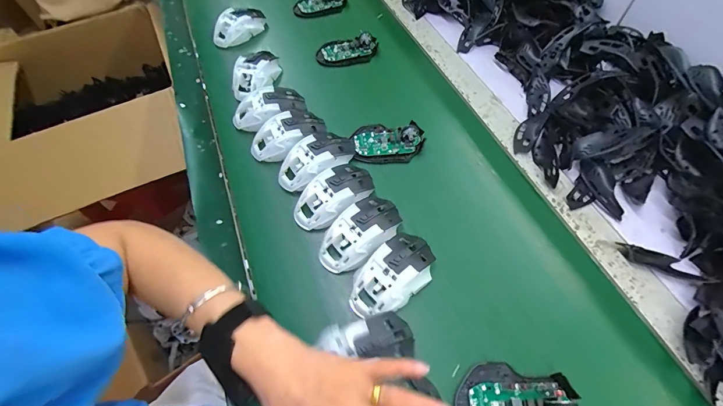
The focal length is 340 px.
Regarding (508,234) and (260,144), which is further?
(260,144)

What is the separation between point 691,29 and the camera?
550mm

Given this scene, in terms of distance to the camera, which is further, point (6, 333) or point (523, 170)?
point (523, 170)

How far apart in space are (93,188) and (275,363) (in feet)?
2.885

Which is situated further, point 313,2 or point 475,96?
point 313,2

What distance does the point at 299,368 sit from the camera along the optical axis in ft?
0.945

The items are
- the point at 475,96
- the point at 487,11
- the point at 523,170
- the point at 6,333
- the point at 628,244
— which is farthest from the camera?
the point at 487,11

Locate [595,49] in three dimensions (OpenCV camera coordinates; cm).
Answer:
(37.5, -24.7, 53.9)

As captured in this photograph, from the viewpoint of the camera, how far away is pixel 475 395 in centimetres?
33.9

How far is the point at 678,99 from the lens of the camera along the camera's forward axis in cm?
46.1

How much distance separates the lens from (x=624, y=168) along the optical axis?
480 mm

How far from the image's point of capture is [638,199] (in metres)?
0.452

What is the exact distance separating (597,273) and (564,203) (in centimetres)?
9.8

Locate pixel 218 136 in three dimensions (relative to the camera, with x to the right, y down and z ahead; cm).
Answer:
(-22.9, -10.6, 53.9)

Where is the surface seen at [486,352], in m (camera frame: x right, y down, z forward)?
(0.146, 0.175, 0.393)

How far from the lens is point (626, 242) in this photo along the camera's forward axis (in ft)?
1.405

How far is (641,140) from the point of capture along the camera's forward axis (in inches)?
19.16

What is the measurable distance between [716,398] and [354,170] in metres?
0.455

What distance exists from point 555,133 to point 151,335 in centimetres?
91.1

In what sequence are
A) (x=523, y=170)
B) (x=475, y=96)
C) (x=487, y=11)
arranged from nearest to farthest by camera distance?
(x=523, y=170), (x=475, y=96), (x=487, y=11)

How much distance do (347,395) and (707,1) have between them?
77.0 cm

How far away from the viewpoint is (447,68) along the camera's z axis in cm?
61.2

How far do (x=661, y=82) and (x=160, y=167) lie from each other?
3.405 ft
